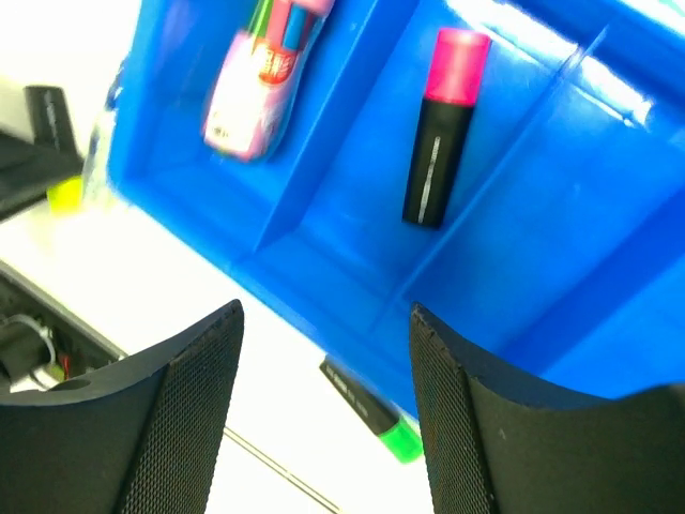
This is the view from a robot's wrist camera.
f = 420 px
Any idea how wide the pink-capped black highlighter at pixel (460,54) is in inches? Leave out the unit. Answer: 1.0
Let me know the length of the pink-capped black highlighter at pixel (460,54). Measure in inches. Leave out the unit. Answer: 4.0
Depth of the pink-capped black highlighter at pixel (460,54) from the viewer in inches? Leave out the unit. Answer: 8.0
